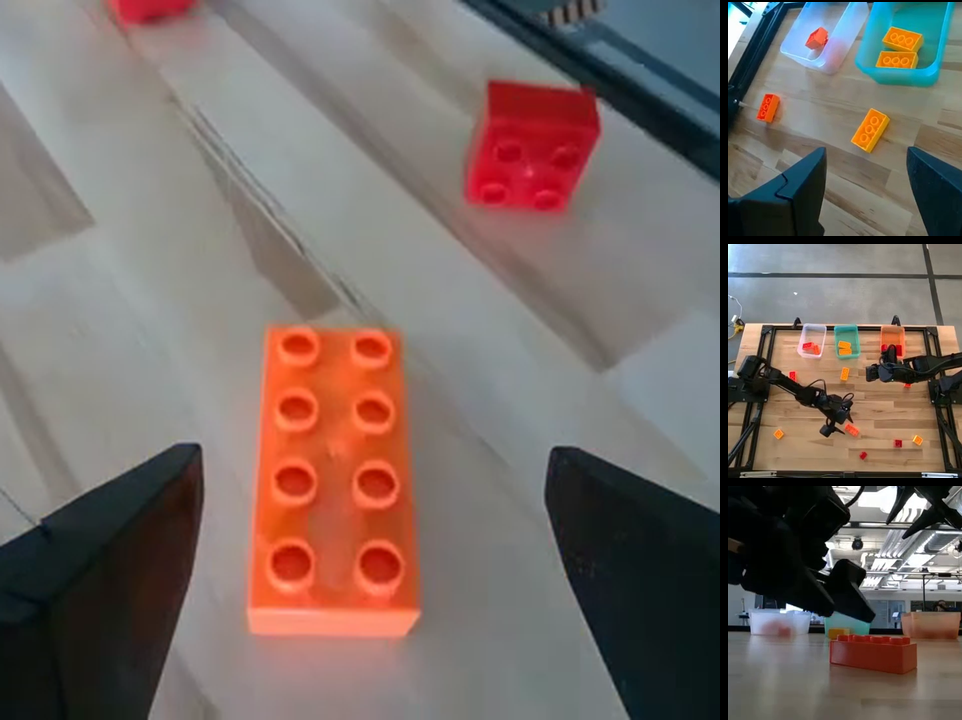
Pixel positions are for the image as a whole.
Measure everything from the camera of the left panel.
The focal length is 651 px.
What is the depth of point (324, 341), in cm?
14.5
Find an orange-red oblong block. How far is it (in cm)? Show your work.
Position in the image: (333, 481)
Opposite edges: (256, 480), (413, 483)
Size in pixels = sqrt((413 - 256)**2 + (483 - 480)**2) = 157 px
Physical size ~ 3.1 cm
Distance = focal length * physical size / size in pixels = 651 * 3.1 / 157 = 12.9 cm
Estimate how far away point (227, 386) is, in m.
0.164
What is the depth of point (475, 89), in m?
0.240
